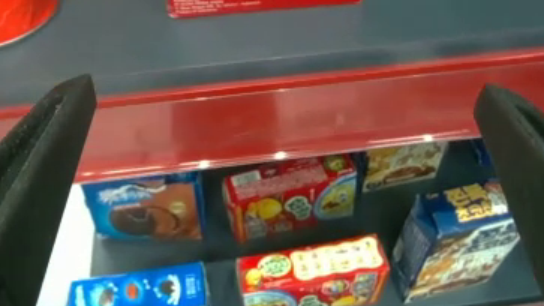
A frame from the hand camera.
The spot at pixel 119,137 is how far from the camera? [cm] 21.9 cm
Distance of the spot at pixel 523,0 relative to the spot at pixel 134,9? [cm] 19.7 cm
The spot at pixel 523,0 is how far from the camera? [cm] 24.6 cm
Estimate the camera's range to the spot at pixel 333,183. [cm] 55.7 cm
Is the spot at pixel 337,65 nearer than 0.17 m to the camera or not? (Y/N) N
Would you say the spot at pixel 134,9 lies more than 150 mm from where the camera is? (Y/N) Y
